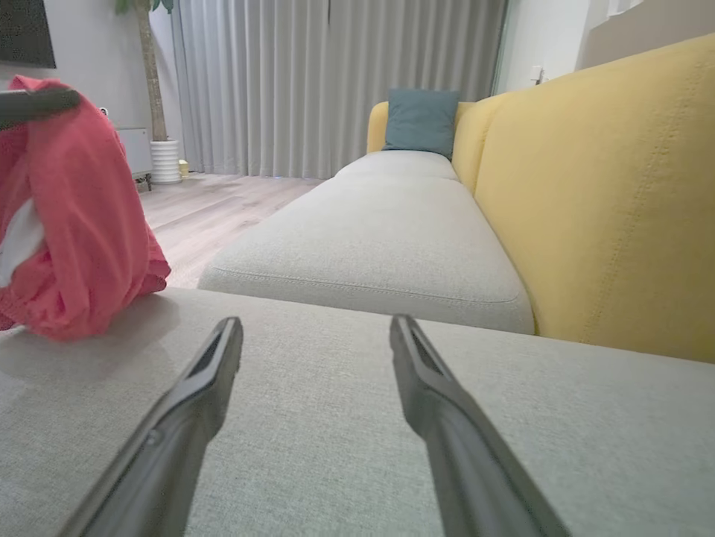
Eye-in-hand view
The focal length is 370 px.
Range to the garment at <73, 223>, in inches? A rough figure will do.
Maybe 9 inches.

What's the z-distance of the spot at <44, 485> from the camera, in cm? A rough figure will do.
I'd estimate 17 centimetres.

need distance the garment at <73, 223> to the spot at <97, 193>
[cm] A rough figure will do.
roughly 3 centimetres

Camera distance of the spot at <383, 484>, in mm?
Looks like 195 millimetres.

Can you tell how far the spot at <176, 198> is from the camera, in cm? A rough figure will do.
Roughly 270 centimetres from the viewpoint.

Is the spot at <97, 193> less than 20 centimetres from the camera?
no

